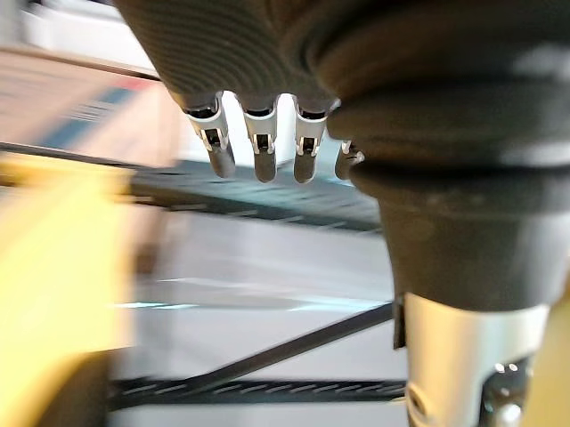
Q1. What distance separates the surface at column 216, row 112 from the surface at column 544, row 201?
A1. The distance is about 12.5 centimetres.

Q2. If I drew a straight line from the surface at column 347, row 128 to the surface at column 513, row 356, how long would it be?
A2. Around 6.0 centimetres, point to point.

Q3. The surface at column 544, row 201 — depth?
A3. Roughly 4.3 centimetres.

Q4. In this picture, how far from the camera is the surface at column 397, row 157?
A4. It's about 5.4 centimetres away.

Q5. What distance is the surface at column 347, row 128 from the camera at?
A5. Looks like 6.2 centimetres.

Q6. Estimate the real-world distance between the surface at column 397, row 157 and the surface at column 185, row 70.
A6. Somewhere around 6.6 centimetres.

